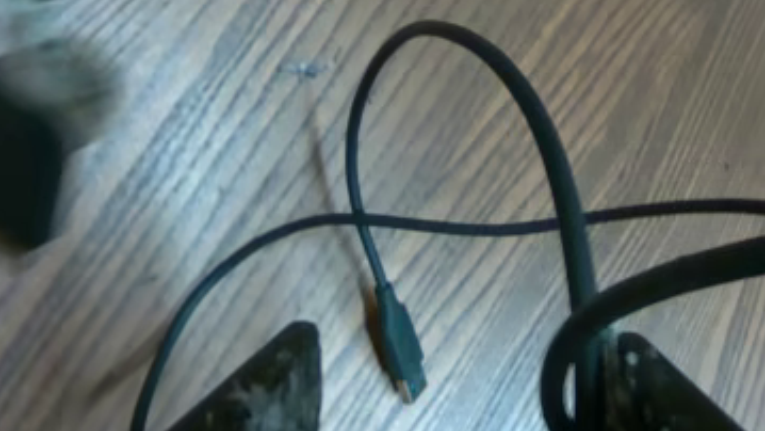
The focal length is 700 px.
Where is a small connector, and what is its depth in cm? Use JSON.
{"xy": [397, 340], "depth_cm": 26.7}
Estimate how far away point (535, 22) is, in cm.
32.3
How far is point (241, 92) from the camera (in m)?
0.259
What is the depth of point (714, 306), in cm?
34.7
